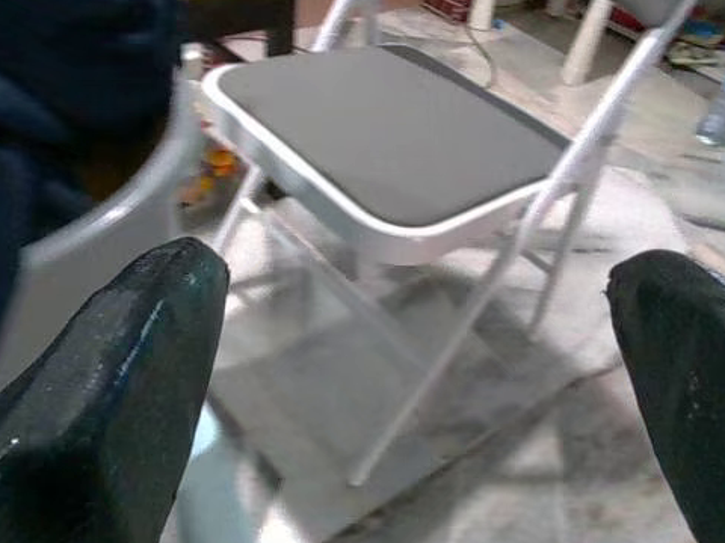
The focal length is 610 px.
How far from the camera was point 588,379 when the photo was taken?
1.001 m

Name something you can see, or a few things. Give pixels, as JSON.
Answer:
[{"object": "grey folding chair", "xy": [402, 139]}]

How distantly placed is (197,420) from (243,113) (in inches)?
24.68

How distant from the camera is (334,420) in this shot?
2.934 ft

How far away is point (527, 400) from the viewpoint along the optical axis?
3.139ft

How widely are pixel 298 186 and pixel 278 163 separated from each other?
35 mm

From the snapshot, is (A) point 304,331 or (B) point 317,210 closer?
(B) point 317,210

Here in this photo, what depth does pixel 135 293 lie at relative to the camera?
7.6 centimetres

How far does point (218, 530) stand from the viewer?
65.2 cm

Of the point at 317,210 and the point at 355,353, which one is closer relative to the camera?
the point at 317,210

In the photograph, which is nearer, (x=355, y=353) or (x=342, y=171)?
(x=342, y=171)

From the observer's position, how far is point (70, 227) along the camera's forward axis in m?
0.276

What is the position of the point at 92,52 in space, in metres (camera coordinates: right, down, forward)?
(-0.138, -0.112, 0.312)

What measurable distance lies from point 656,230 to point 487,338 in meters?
0.548

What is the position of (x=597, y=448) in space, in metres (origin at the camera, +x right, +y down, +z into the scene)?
(0.348, 0.263, 0.912)

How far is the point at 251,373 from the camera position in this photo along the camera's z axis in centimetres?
93.0

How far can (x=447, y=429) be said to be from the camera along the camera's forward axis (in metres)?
0.907

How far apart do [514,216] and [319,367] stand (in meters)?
0.420
